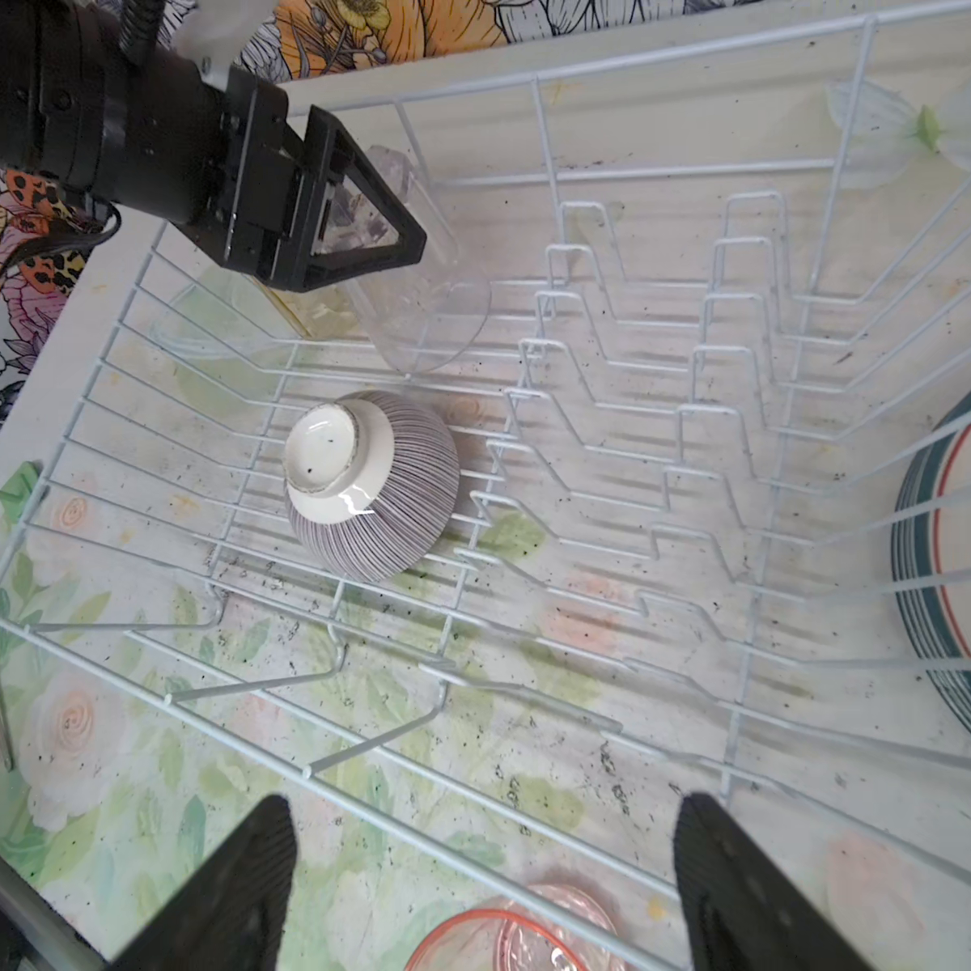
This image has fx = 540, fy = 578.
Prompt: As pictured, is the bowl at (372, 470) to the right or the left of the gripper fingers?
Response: left

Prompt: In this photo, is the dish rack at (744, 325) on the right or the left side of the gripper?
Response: right

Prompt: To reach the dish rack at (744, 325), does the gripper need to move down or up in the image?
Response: up

